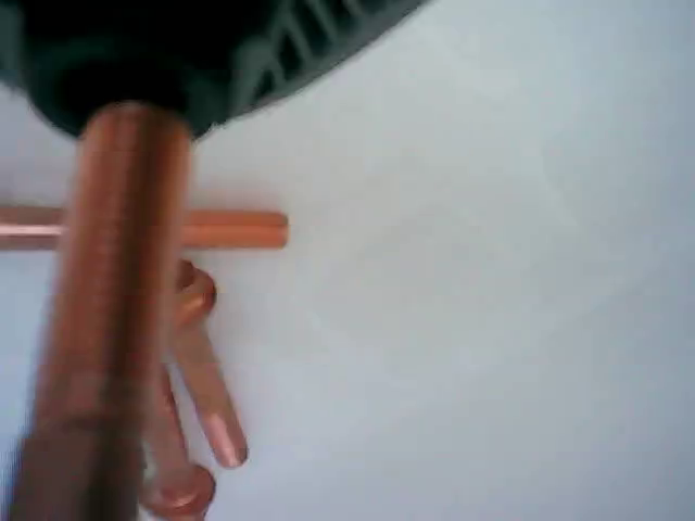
the point at x=684, y=491 depth: 0.190 m
